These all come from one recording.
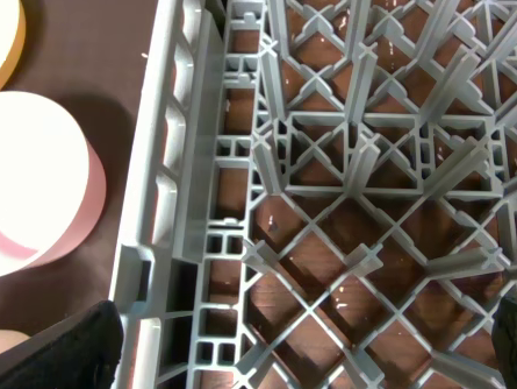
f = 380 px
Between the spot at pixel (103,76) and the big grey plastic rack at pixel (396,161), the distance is 9.4 in.
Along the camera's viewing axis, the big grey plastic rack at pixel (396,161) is 9.8 in out.
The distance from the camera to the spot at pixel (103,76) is 12.4 in.
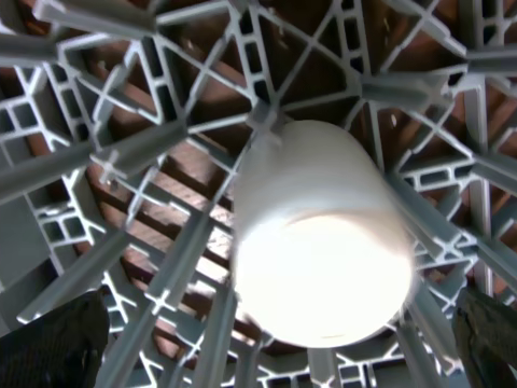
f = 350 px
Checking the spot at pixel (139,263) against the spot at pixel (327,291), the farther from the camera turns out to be the spot at pixel (139,263).
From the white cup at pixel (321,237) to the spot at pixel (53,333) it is 2.9 in.
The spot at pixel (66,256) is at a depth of 8.9 in.
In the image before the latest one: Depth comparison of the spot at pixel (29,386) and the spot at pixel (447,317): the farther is the spot at pixel (447,317).
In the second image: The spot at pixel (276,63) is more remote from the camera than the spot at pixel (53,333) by 4.1 in.
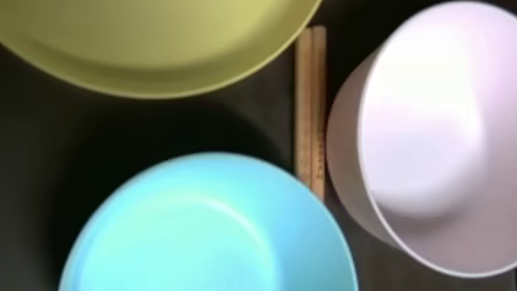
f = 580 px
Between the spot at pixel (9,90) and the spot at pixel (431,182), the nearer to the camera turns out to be the spot at pixel (9,90).
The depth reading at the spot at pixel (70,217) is 9.2 in.
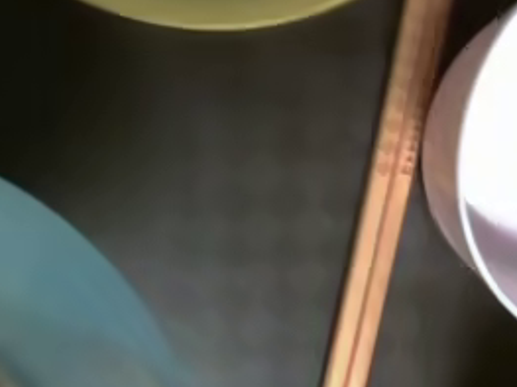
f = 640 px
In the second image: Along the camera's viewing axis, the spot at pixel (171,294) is 5.6 in out.
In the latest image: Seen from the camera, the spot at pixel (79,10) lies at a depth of 7.8 in.
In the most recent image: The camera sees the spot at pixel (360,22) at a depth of 8.7 in.
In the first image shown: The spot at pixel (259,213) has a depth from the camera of 10.6 in.
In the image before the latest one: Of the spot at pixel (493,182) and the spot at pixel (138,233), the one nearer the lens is the spot at pixel (138,233).
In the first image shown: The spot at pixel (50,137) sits 10.9 in from the camera.
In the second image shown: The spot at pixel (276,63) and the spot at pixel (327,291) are 4.7 in apart.
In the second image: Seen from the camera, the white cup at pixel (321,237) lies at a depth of 4.4 in.
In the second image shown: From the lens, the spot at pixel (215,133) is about 7.6 in away.
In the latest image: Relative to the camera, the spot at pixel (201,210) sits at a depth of 8.5 in.
